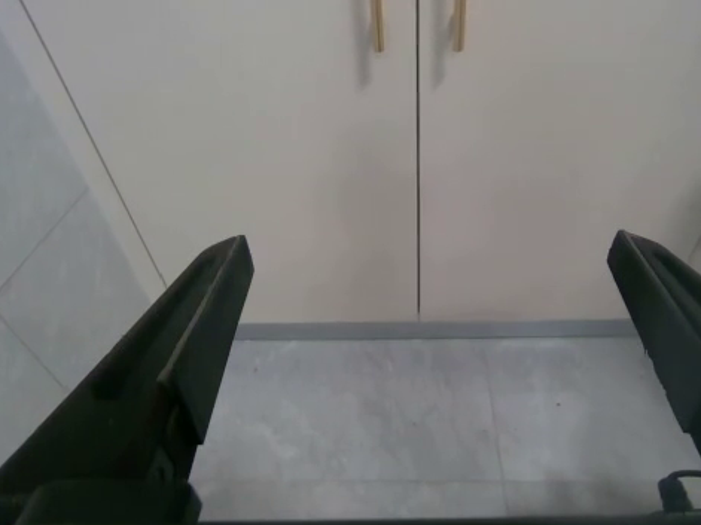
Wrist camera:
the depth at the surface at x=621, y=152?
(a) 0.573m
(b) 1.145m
a
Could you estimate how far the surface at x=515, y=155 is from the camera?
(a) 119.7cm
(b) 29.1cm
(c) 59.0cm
c
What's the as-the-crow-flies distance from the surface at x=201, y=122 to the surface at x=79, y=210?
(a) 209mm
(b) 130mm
a
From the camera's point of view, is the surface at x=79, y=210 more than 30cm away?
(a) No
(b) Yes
b
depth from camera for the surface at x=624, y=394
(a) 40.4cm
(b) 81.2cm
b
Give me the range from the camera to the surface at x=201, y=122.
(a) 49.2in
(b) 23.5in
b
